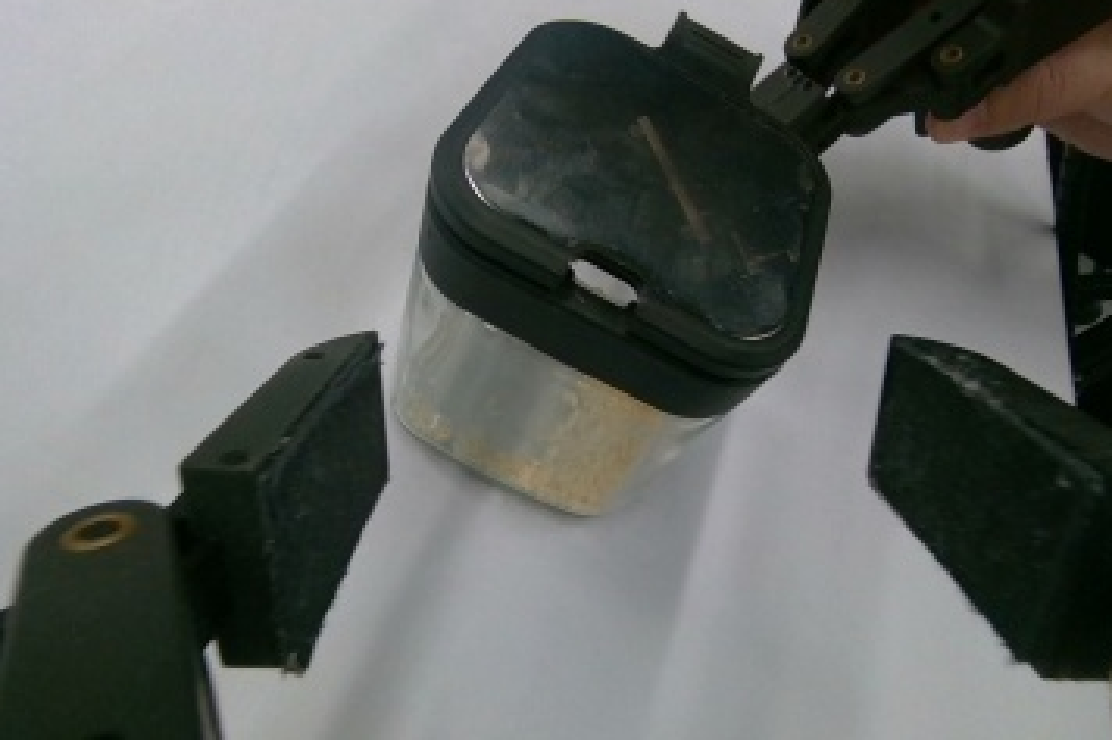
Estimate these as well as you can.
the container located at column 629, row 198 span across: 7.3cm
length estimate for the container located at column 629, row 198: 11.3cm
